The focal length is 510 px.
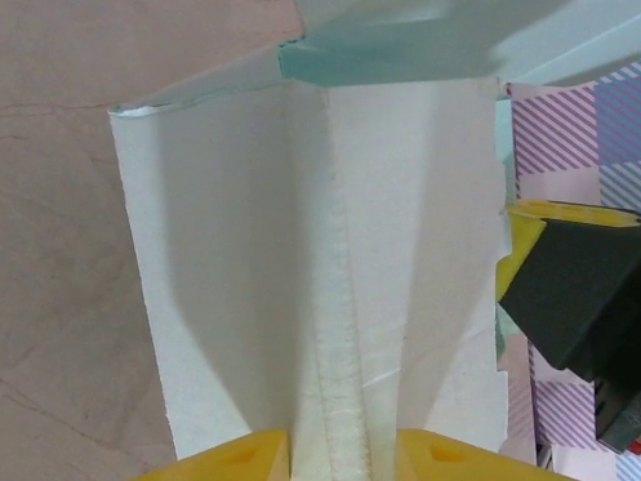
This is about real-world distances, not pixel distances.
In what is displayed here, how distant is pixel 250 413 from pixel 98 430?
7.3 cm

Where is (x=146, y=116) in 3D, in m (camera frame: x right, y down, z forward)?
(-0.037, -0.026, 0.111)

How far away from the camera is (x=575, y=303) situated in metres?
0.175

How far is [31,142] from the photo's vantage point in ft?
0.467

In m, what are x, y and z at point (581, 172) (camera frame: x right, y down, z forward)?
(0.298, -0.078, 0.570)

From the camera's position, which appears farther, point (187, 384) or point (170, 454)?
point (170, 454)

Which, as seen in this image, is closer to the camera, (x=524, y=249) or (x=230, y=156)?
(x=230, y=156)

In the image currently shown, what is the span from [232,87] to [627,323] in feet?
0.512

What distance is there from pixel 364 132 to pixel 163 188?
45 mm

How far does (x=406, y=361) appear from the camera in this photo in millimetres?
106

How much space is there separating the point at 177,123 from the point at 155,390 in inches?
3.96

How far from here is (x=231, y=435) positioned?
0.109m

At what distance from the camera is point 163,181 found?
110mm

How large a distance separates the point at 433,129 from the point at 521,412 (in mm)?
510

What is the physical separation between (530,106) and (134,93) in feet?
1.751

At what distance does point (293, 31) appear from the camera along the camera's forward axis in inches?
9.52

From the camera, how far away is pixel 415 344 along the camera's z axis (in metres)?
0.108

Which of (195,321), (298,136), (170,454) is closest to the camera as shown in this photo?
(298,136)

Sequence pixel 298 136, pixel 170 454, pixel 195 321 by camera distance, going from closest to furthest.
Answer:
1. pixel 298 136
2. pixel 195 321
3. pixel 170 454

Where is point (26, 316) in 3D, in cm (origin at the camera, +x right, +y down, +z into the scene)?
(-8.0, 2.1, 13.8)

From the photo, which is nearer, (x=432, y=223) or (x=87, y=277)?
(x=432, y=223)

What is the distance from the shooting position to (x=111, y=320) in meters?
0.158

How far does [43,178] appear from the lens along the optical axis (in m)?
0.144
